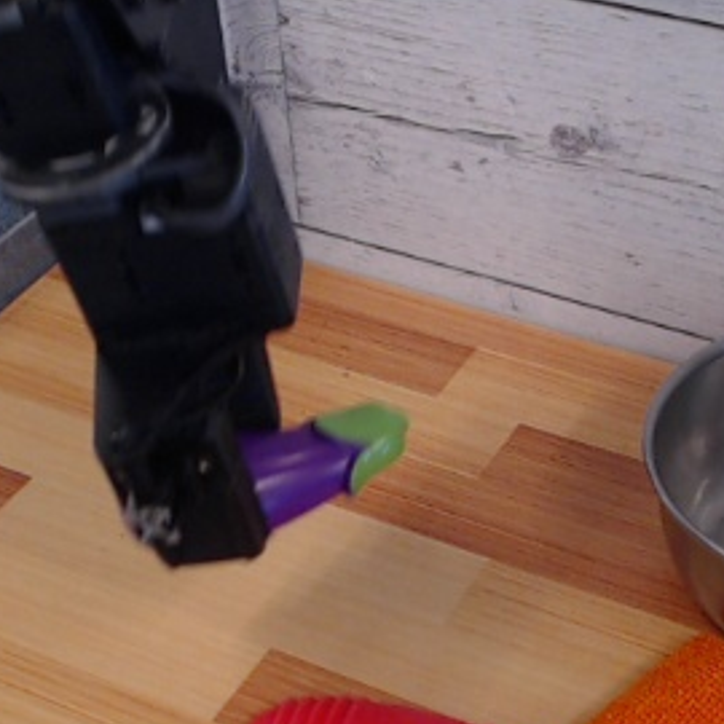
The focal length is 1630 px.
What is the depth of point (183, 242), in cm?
35.0
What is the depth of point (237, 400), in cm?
43.2
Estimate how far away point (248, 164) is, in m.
0.343
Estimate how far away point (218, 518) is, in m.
0.399
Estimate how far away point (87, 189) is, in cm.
33.3
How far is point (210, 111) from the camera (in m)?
0.348
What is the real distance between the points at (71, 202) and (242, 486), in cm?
8.1
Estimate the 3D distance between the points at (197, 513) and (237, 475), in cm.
2.0
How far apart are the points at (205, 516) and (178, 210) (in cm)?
8.3
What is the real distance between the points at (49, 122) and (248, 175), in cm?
4.1
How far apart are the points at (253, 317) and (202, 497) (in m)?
0.044
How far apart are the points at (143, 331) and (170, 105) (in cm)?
5.0
